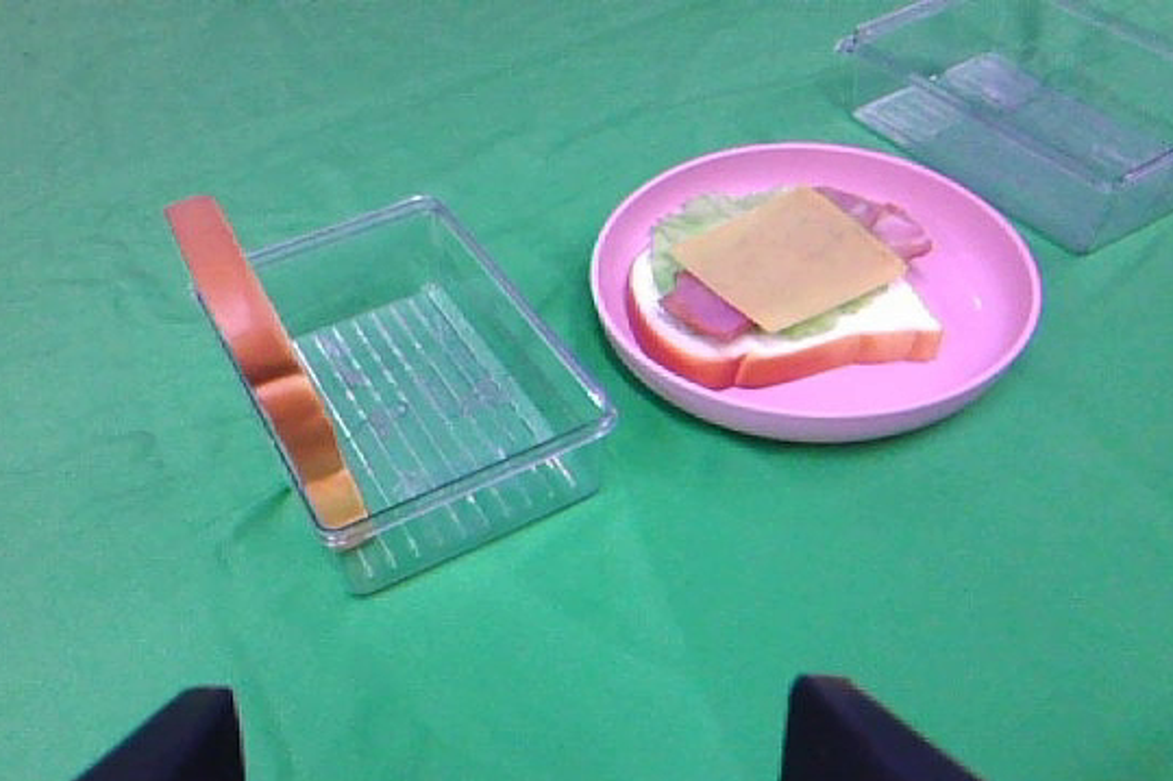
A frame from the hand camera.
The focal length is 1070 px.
Input: If someone looks at this photo as it is, which side, left or right, should they search for the sandwich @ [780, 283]?
Output: Right
Input: Pushing it away from the image centre, which direction does the sandwich go: right or left?
Output: Right
